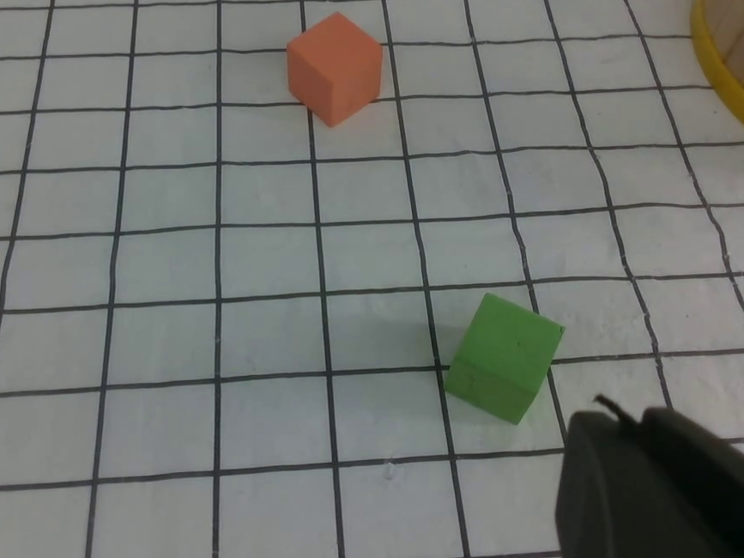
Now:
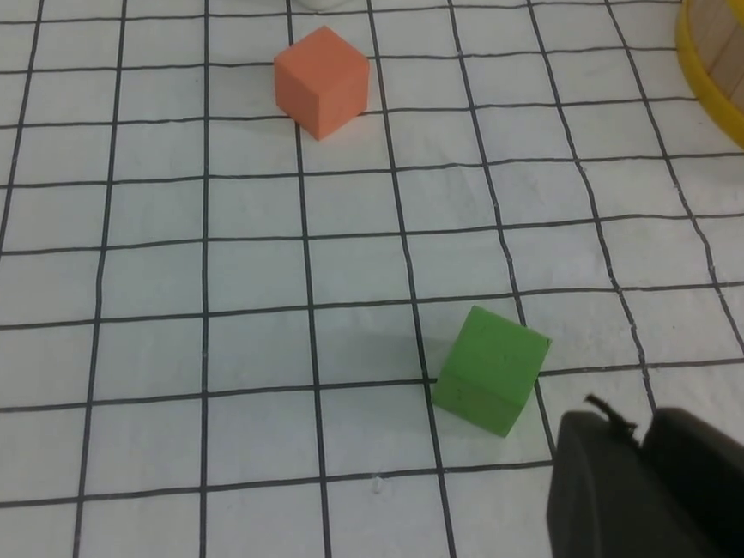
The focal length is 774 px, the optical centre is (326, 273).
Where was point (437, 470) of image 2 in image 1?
[449, 456]
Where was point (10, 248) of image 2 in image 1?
[24, 233]
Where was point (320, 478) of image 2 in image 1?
[332, 463]
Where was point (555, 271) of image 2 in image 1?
[568, 259]
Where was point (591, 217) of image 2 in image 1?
[605, 205]
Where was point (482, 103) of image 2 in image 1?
[496, 90]
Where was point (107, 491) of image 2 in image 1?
[121, 474]
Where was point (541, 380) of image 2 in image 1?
[554, 368]
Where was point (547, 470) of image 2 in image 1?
[558, 459]
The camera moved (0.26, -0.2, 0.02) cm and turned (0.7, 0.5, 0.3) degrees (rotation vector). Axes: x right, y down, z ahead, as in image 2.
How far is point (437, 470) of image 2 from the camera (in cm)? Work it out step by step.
In image 1: (449, 456)
Lens distortion: small
With the camera's turn undone = (449, 456) rotated by (-0.7, -0.5, -0.3) degrees = (443, 465)
Disparity in x = 443 - 437 = 6 px, too small to triangulate
Estimated depth: about 32.1 cm
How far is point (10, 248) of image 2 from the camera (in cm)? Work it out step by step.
In image 1: (24, 233)
Lens distortion: small
With the camera's turn undone = (24, 233) rotated by (-0.7, -0.5, -0.3) degrees = (16, 244)
Disparity in x = 16 - 10 = 6 px, too small to triangulate
Estimated depth: about 36.9 cm
